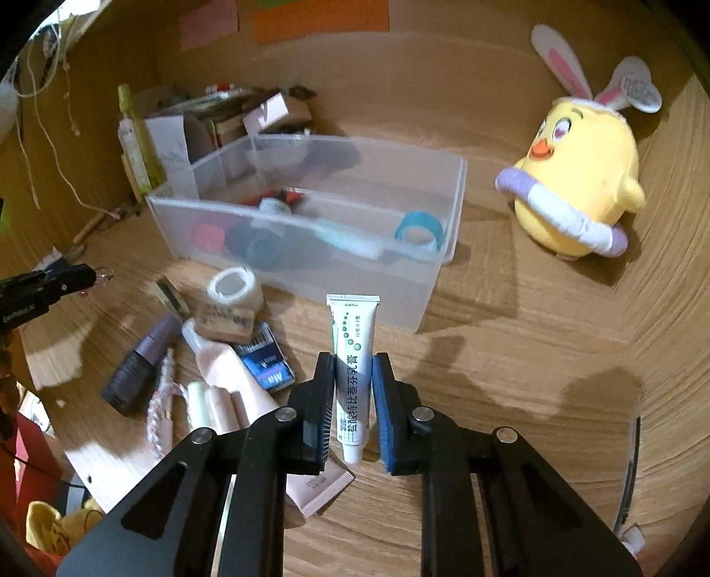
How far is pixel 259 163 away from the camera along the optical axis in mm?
309

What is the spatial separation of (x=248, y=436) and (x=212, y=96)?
407 mm

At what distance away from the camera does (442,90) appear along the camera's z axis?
26.3cm

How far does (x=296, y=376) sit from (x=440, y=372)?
0.091 metres

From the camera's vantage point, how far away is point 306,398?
0.288ft

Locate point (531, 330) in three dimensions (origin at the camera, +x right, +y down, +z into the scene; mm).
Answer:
(142, 27, 178)

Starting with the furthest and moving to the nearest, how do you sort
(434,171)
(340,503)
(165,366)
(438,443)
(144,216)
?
(144,216) > (434,171) > (165,366) > (340,503) > (438,443)

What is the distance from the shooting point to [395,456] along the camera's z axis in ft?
0.213

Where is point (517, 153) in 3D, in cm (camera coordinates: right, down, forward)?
(22.5, -19.0, 28.2)

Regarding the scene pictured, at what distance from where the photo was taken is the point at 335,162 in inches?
10.75

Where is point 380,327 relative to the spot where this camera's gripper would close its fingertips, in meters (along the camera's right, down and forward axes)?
(0.020, -0.015, 0.058)

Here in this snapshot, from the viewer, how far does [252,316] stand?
17.6cm

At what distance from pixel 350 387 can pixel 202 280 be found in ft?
0.597

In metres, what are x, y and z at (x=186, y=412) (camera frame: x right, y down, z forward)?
(-0.105, 0.075, 0.143)

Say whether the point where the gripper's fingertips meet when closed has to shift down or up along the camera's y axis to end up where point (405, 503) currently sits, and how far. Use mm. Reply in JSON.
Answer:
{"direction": "down", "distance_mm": 72}

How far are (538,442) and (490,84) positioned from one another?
0.374 metres

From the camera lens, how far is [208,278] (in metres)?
0.226

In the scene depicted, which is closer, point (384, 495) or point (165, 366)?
point (384, 495)

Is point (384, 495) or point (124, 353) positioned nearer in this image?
point (384, 495)

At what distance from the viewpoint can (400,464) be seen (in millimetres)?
64

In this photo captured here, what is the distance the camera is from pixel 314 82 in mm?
305

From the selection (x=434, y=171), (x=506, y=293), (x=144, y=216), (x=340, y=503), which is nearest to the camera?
(x=340, y=503)

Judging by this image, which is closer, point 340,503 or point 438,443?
point 438,443

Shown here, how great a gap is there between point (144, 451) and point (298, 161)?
1.041ft

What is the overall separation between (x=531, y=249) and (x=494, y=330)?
13.1 cm

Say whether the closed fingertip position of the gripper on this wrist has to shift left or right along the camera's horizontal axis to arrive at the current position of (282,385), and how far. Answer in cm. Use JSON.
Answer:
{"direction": "left", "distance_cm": 4.1}

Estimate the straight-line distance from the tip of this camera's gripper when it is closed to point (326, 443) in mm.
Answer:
56
